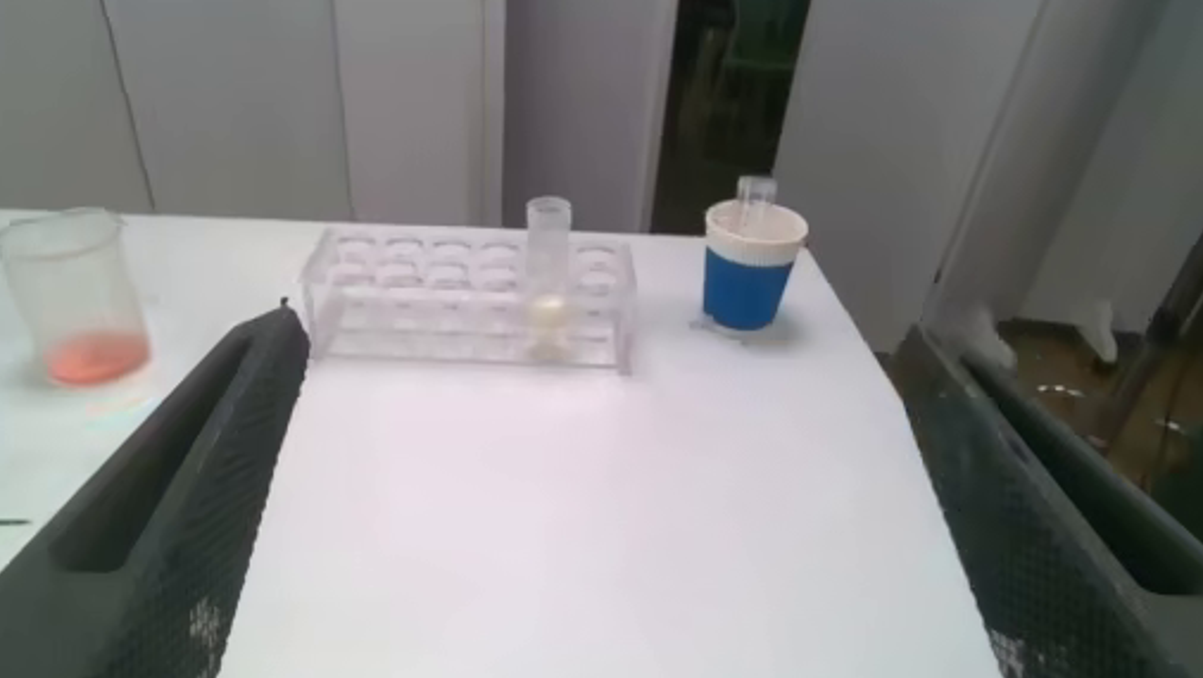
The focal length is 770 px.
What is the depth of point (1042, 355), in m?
1.884
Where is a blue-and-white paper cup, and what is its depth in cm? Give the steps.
Location: (750, 258)
Endpoints: (707, 264), (793, 267)
Size in pixels = √((793 - 707)² + (267 - 264)²) = 86 px
True size ≈ 6.4 cm
Distance = focal length × true size / size in pixels = 770 × 6.4 / 86 = 57.3 cm
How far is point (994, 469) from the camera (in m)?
0.095
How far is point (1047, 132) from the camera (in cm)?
158.0
